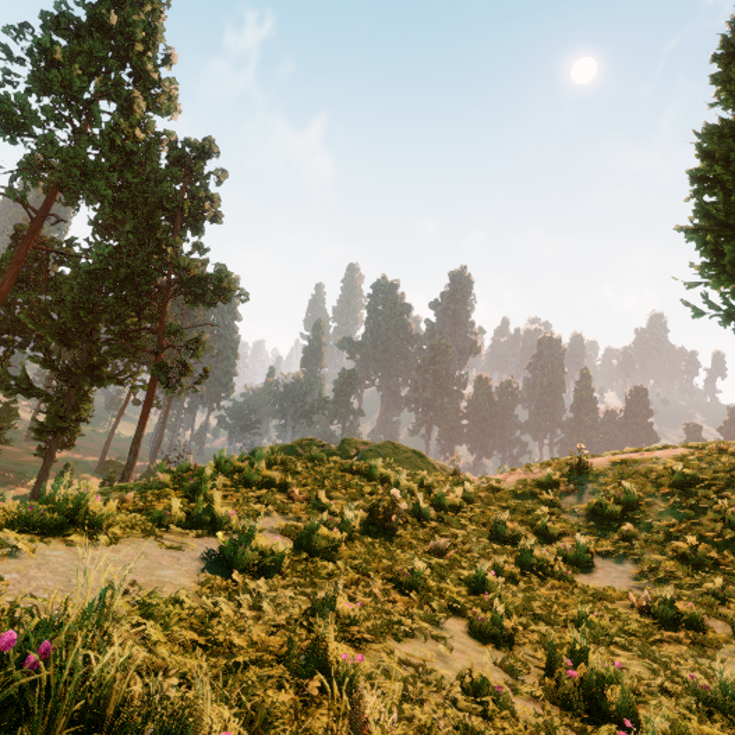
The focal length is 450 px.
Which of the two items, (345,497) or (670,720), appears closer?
(670,720)

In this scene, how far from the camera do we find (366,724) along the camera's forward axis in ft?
7.14

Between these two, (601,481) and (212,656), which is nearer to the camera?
(212,656)

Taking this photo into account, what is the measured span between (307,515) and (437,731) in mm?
5221

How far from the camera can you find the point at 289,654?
9.08ft

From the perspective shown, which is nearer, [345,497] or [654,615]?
[654,615]

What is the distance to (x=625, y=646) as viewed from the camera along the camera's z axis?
5605 millimetres

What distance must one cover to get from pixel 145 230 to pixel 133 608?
32.6 m

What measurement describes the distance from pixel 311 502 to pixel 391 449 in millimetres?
10308

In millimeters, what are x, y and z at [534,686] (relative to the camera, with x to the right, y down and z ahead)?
(1324, 2567, 3877)

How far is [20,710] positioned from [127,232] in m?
33.5

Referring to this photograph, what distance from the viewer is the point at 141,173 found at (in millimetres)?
30928

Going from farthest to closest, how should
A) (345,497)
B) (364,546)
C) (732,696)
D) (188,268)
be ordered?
1. (188,268)
2. (345,497)
3. (364,546)
4. (732,696)

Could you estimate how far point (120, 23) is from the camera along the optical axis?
31.0 m

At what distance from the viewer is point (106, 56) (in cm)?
2928

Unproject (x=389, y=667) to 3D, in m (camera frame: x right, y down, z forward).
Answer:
(0.14, 2.18, 3.43)

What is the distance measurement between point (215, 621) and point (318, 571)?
238 cm

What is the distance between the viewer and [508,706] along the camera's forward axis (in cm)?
329

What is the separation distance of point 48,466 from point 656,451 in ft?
141

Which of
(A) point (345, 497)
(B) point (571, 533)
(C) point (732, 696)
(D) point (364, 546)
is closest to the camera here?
(C) point (732, 696)

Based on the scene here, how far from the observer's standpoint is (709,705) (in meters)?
4.27

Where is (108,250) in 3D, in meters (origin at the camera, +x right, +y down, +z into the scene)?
(-16.07, -7.22, 26.03)

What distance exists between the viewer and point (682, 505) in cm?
1054
